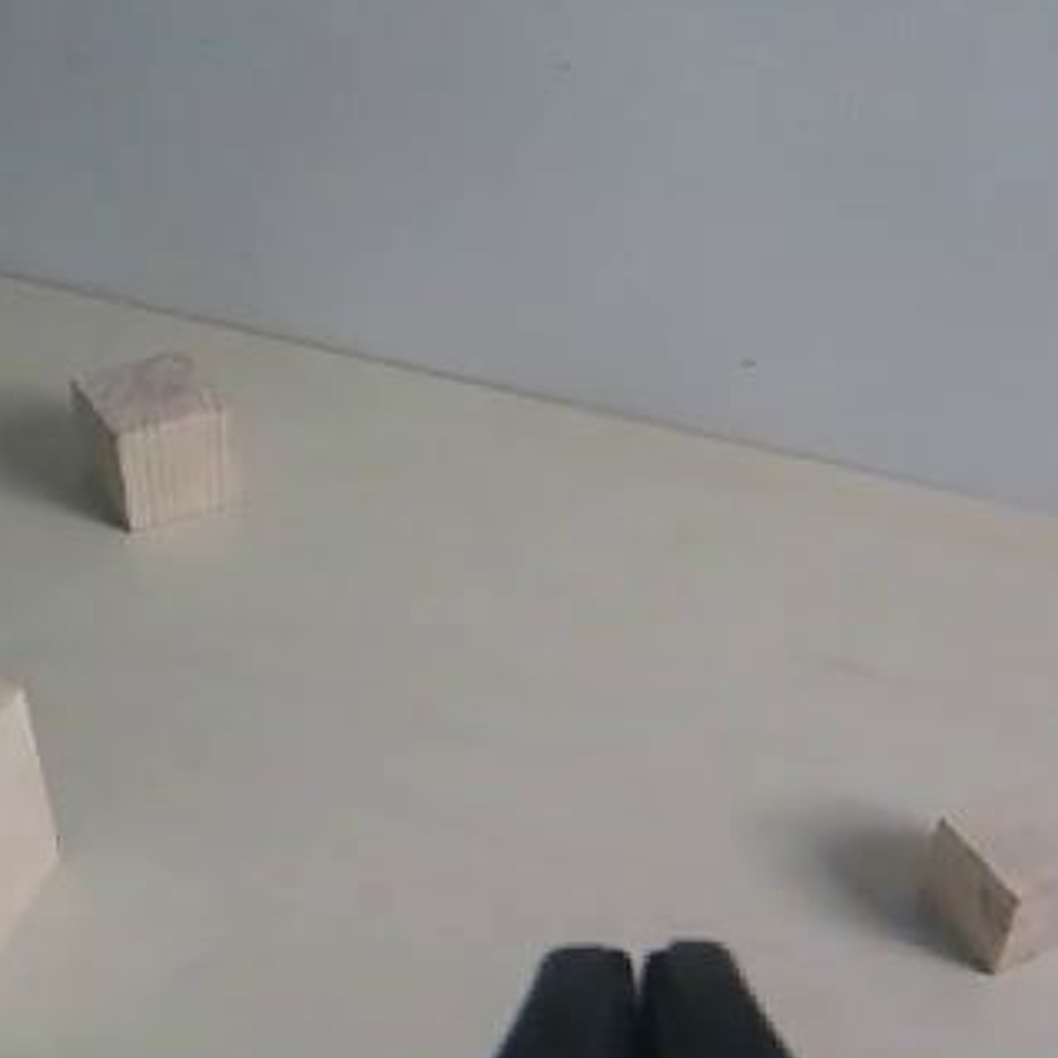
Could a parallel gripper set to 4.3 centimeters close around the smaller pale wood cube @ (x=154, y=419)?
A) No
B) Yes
A
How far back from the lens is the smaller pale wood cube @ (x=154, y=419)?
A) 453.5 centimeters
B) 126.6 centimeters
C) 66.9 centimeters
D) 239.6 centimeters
C
